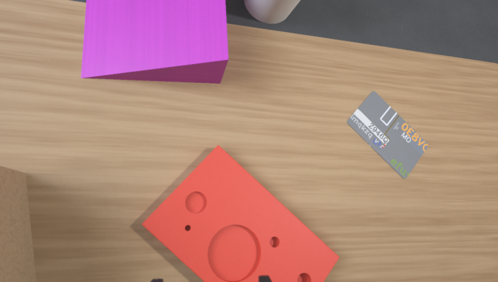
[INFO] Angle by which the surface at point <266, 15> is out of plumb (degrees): 7
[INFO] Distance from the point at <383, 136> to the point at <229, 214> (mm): 185
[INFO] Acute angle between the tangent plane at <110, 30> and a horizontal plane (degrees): 21
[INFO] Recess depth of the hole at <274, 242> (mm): 6
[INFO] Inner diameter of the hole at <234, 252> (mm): 44
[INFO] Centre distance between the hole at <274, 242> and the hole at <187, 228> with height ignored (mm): 73
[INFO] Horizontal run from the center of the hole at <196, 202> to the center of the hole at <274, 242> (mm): 74
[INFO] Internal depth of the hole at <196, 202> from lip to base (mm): 4
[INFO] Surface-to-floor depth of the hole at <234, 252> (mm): 4
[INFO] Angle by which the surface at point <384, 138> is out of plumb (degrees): 90
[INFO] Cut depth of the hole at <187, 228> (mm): 6
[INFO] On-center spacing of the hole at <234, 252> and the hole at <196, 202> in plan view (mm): 51
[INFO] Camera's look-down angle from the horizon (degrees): 71
